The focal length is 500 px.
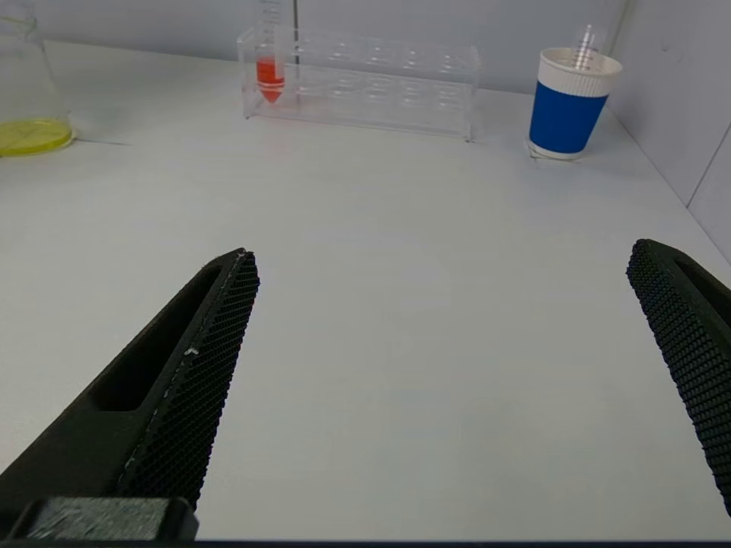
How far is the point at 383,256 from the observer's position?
34.9 cm

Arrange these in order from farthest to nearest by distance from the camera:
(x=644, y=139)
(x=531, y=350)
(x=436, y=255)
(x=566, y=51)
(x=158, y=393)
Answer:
(x=644, y=139) > (x=566, y=51) > (x=436, y=255) > (x=531, y=350) > (x=158, y=393)

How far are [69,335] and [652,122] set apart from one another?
1.832 feet

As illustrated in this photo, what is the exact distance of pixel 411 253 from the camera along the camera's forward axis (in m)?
0.354

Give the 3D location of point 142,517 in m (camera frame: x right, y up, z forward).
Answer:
(-0.027, -0.030, 0.062)

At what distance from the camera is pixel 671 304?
0.332 feet

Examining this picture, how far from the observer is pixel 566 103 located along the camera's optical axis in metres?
0.447

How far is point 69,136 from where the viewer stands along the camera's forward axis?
1.499 ft

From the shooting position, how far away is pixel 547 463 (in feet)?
0.745

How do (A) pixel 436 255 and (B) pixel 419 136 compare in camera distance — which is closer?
(A) pixel 436 255

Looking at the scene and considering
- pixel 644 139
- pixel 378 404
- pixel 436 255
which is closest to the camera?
pixel 378 404

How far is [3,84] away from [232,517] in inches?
14.89

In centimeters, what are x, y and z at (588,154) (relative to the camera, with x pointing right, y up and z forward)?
(23.5, 12.7, 50.6)

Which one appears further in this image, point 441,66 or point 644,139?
point 441,66

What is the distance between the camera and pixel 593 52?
47.5cm

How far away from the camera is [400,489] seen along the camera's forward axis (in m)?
0.216

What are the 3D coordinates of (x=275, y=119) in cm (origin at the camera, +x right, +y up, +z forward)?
(-9.2, 16.0, 52.2)

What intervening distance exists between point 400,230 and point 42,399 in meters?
0.240

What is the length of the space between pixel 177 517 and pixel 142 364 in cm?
3.7

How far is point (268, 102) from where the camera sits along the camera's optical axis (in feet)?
1.726

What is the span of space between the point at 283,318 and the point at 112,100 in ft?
1.244

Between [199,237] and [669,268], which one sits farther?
[199,237]

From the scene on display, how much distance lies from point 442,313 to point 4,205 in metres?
0.322
